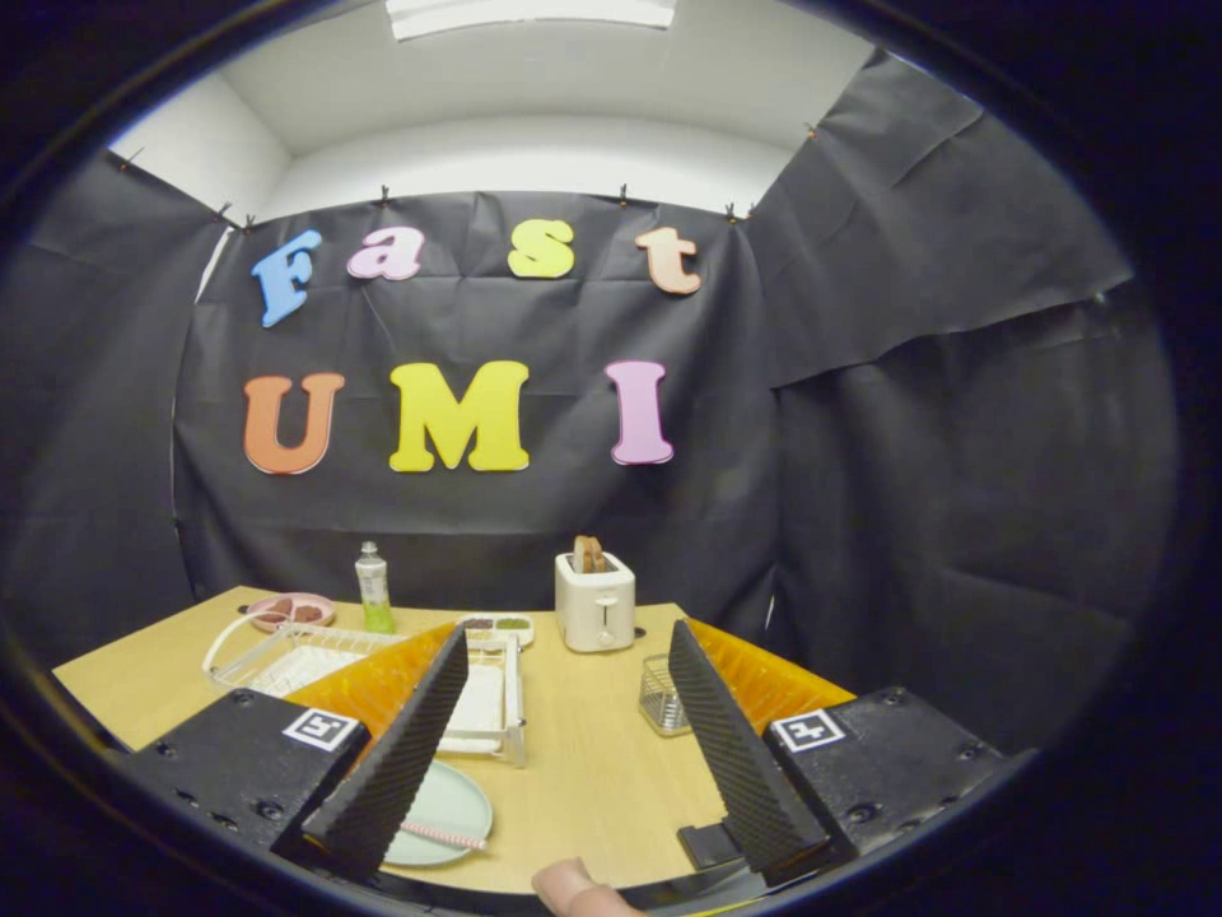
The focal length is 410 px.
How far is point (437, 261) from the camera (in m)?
0.982
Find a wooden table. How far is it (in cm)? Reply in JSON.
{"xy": [592, 764], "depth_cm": 34.2}
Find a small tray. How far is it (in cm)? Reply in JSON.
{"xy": [498, 624], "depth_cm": 77.8}
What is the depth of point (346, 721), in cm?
6.4
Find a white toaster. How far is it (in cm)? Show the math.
Position in the image: (595, 603)
Opposite edges: (556, 602), (633, 602)
Apparent span = 633 − 556 = 77 px
Actual span ≈ 13.3 cm
Distance from the camera = focal length × actual span ÷ apparent span = 410 × 13.3 ÷ 77 = 70.8 cm
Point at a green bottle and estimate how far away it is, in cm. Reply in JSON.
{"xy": [373, 589], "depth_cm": 69.5}
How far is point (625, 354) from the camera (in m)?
1.080
